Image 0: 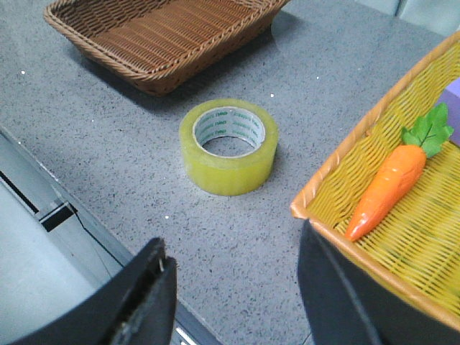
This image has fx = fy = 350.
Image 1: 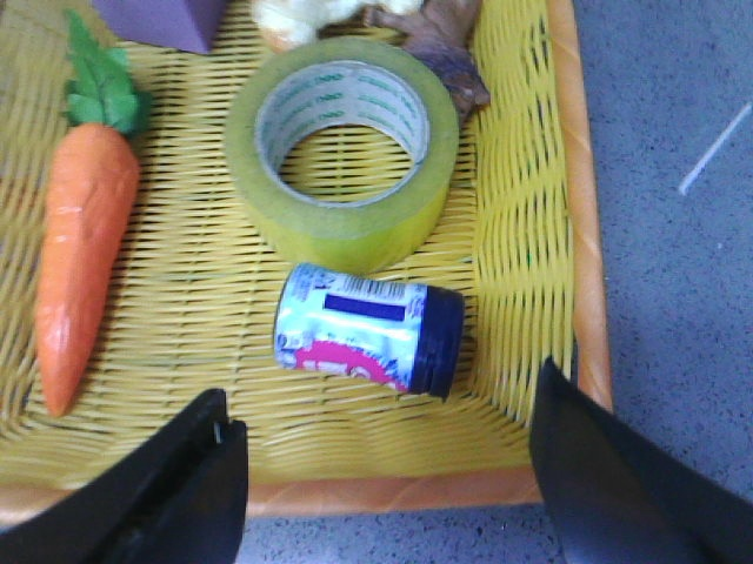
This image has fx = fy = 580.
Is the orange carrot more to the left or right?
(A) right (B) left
(B) left
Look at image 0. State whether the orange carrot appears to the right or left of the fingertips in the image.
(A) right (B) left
(A) right
